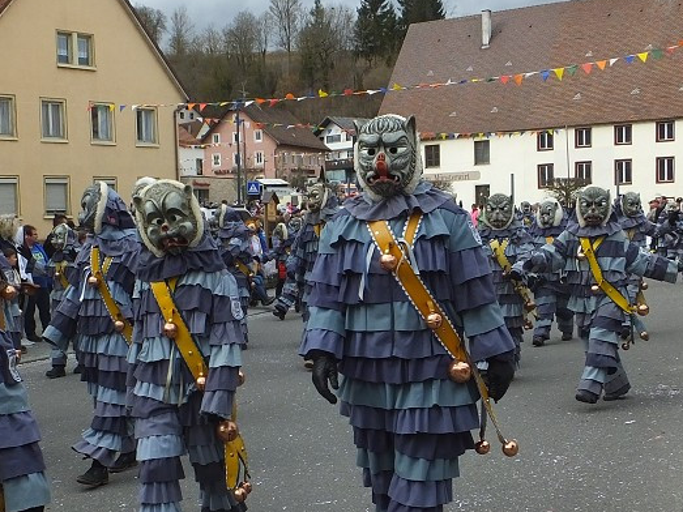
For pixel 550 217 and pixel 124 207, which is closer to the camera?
pixel 124 207

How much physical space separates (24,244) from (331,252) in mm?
14327

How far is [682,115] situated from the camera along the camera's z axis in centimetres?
5654

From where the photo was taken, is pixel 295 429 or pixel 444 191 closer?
pixel 444 191

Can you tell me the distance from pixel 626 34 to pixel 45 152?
35714 mm

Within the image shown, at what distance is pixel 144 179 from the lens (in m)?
6.66

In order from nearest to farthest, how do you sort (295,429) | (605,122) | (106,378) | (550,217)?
(106,378) → (295,429) → (550,217) → (605,122)

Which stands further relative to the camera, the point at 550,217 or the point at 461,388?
the point at 550,217

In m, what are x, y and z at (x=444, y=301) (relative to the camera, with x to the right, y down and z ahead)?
(0.49, 0.22, 5.15)

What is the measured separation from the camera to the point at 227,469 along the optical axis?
576 cm

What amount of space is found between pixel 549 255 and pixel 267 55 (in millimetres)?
63888

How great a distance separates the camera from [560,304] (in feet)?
52.8

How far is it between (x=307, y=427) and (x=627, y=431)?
107 inches

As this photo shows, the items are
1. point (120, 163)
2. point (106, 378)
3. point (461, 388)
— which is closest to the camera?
point (461, 388)

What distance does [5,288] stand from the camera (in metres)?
7.72

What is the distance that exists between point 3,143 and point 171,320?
2803cm

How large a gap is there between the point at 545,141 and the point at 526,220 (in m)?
43.1

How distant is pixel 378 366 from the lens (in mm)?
5071

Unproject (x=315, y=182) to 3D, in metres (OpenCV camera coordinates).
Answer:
(-0.53, -1.43, 21.13)

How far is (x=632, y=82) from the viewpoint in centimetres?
5841

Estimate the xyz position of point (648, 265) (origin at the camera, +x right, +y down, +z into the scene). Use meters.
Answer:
(2.91, 0.11, 10.55)

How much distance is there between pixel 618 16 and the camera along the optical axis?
194ft

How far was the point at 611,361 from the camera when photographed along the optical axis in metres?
10.2
